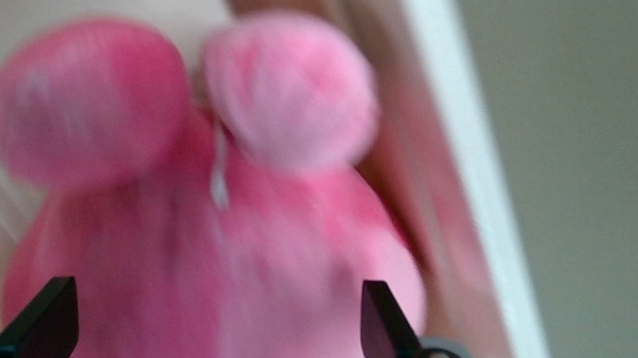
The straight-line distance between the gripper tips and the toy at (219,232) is 0.8 in.
